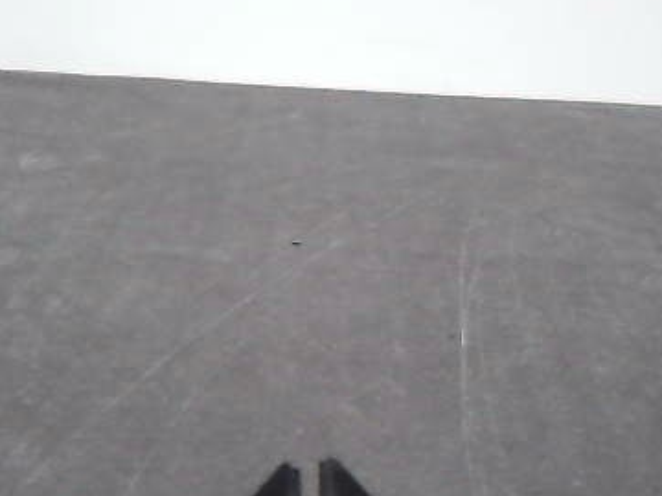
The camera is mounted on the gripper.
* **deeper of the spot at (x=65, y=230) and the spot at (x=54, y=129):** the spot at (x=54, y=129)
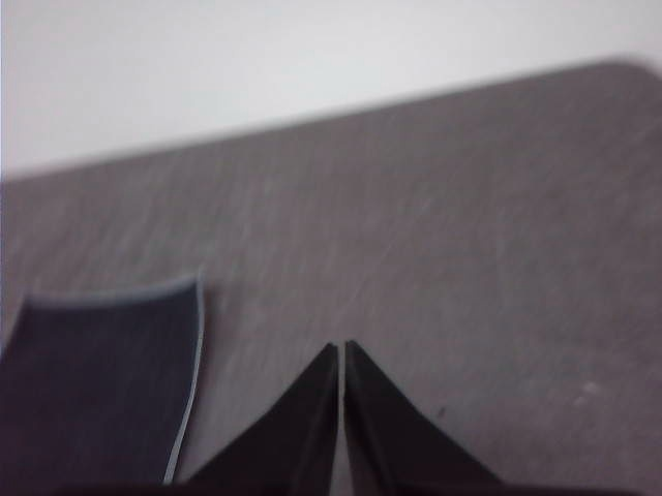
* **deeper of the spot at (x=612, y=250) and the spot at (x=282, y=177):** the spot at (x=282, y=177)
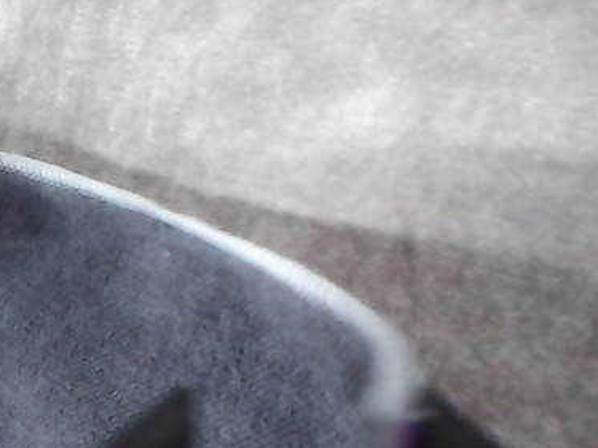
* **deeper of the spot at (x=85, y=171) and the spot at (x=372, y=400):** the spot at (x=85, y=171)
